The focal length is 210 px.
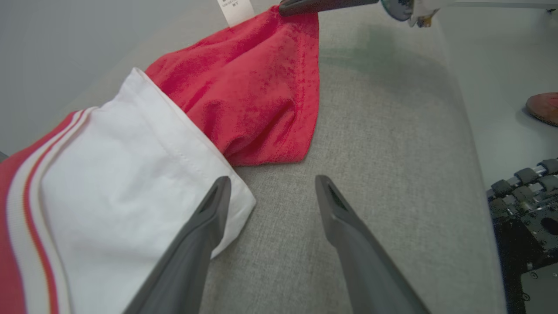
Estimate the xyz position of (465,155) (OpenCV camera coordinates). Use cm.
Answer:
(13.0, -0.9, 14.2)

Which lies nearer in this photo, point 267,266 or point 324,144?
point 267,266

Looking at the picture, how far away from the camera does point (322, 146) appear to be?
0.159m

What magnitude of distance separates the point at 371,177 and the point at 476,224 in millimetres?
62

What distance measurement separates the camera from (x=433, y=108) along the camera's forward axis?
0.565ft

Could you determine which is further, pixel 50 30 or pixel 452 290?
pixel 50 30

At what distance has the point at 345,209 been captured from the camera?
8.1 cm

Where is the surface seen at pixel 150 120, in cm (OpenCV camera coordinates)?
(-8.0, -3.0, 13.0)

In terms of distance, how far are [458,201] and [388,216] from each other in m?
0.045

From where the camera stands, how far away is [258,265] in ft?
0.366

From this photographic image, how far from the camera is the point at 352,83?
0.657 ft

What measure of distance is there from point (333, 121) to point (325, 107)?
0.76 inches

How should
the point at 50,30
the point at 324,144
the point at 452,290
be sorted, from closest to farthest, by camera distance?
the point at 452,290 < the point at 324,144 < the point at 50,30

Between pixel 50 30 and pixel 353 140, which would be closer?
pixel 353 140

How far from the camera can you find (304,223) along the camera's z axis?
12.5cm

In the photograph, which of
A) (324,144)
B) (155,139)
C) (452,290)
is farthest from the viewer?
(324,144)

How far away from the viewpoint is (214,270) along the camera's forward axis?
0.111 meters

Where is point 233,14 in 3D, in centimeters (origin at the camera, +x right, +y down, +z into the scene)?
(-4.0, -13.3, 17.9)

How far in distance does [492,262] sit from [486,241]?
11mm

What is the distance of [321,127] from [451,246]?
11.2cm

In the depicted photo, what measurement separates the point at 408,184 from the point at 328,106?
0.297ft

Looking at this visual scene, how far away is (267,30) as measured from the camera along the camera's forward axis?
17.2 cm

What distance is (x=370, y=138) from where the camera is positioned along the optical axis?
0.531 feet
